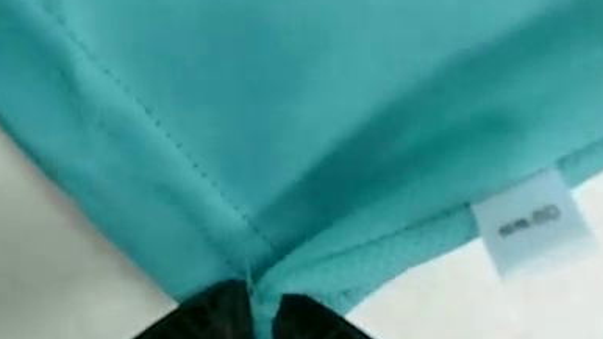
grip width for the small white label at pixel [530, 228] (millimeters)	19
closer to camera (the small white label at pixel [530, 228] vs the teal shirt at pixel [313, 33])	teal shirt
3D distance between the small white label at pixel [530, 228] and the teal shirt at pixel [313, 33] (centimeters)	5.7
